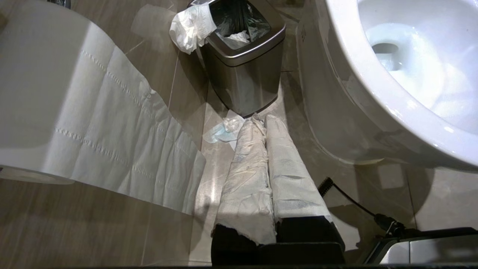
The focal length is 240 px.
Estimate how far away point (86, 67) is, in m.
0.154
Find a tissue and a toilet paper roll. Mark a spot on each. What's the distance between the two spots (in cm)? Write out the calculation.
Tissue: pixel (193, 26), depth ≈ 54.7 cm
Toilet paper roll: pixel (92, 132), depth ≈ 16.2 cm
Offset in the image plane ≈ 25.1 cm
Depth offset = 54.7 − 16.2 = 38.5 cm
Straight-line distance = √(offset in the image plane² + depth offset²) = √(25.1² + 38.5²) = 46.0 cm
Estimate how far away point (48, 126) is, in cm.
13.4
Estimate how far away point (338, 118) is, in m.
0.589
